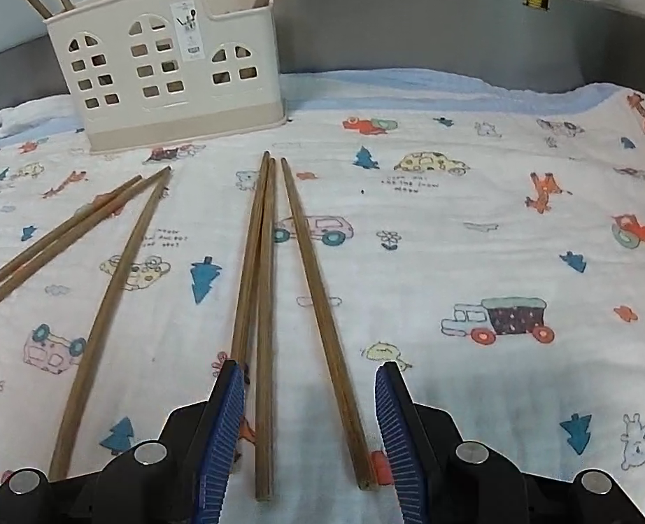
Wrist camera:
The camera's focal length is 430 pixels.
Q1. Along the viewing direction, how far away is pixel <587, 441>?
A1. 146 mm

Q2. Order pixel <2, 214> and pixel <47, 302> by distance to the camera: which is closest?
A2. pixel <47, 302>

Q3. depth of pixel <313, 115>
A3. 373 mm

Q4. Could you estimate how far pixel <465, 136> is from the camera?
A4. 330 mm

